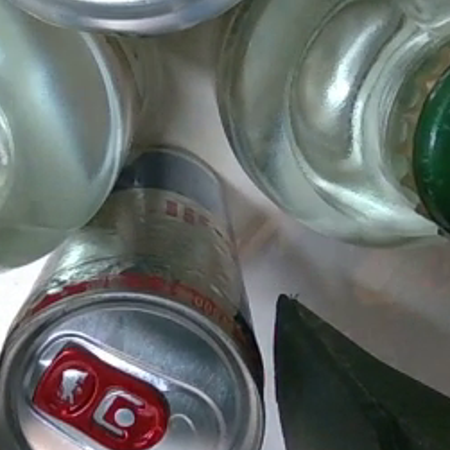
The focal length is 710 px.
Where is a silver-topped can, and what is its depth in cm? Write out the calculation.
Location: (128, 380)
Endpoints: (6, 339), (253, 339)
Span in pixels = 253 - 6 = 247 px
Actual span ~ 4.6 cm
Distance = focal length * actual span / span in pixels = 710 * 4.6 / 247 = 13.2 cm
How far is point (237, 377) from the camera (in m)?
0.128
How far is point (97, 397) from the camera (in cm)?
13.0
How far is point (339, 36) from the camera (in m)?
0.110
